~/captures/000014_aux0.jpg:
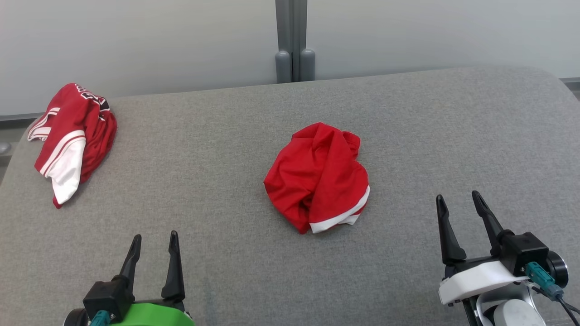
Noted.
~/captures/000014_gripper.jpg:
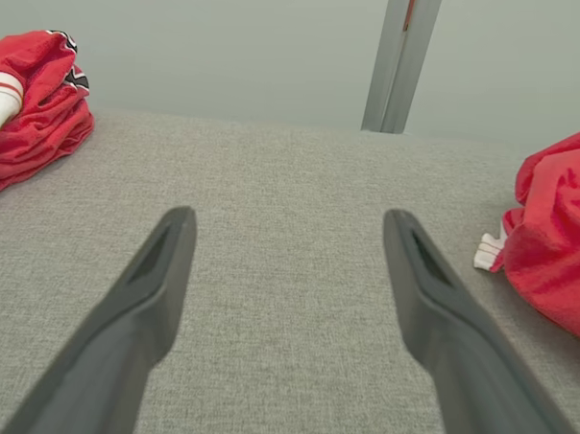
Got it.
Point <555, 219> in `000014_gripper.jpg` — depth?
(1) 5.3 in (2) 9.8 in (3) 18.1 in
2
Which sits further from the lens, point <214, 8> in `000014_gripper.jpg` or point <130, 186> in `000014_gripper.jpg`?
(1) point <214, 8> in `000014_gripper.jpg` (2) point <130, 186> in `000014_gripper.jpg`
1
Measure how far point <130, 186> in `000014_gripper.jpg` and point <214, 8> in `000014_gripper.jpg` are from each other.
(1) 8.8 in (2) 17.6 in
2
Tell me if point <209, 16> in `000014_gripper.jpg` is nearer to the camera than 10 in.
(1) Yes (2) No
2
